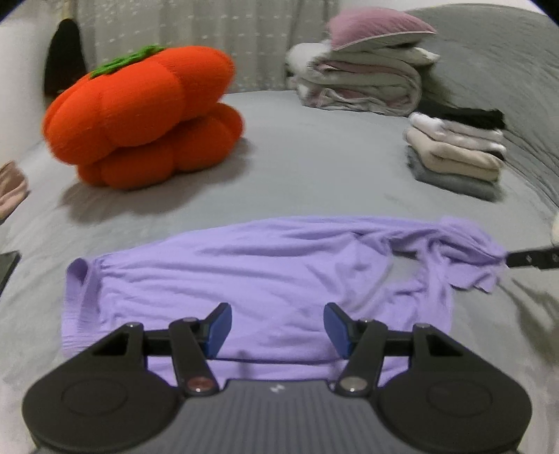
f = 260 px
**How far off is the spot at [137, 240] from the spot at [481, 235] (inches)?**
roughly 18.4 in

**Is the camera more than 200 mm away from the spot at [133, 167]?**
yes

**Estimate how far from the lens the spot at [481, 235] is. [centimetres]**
Approximately 28.9 cm.

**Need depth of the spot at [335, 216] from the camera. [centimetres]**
I'd say 33.7 cm.

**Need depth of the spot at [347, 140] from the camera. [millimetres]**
Somewhere near 597 mm.

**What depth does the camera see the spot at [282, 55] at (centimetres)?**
184.4 cm from the camera.

